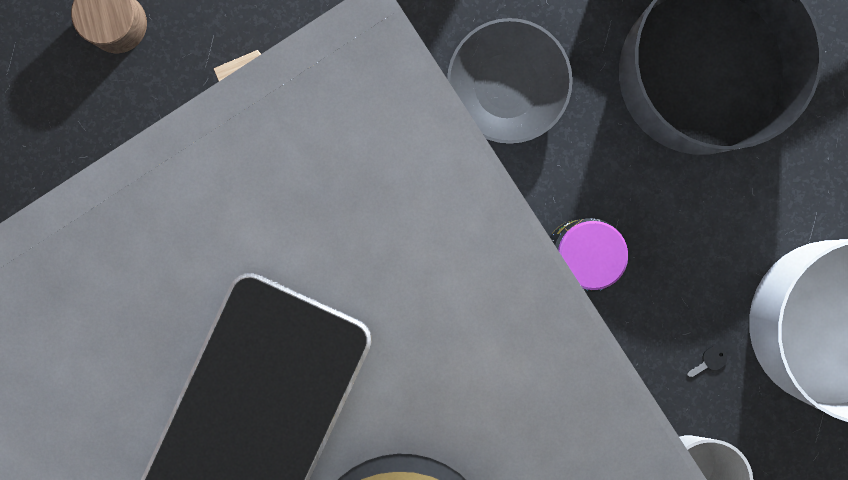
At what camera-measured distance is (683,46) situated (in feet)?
3.486

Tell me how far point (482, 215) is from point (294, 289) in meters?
0.096

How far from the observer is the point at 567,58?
1.027 metres

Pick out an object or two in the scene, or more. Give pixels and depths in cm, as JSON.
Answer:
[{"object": "jar", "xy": [592, 252], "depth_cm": 96.9}]

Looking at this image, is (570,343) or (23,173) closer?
(570,343)

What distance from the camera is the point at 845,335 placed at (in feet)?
3.487

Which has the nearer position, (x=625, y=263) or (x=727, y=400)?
(x=625, y=263)

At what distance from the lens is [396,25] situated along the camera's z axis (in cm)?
50.7

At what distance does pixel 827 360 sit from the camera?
3.487 feet

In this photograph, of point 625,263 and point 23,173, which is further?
point 23,173

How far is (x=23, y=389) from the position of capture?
0.507 metres

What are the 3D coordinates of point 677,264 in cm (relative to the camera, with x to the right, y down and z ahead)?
(25.2, 2.4, 106.7)

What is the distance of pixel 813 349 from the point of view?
106.3 cm

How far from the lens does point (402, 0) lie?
1.066 meters

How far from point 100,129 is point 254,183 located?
24.23 inches

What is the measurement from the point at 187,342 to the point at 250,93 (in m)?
0.121

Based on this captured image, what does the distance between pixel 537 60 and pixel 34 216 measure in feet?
2.123

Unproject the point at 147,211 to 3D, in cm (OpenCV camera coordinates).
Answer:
(-13.1, -1.3, 50.7)
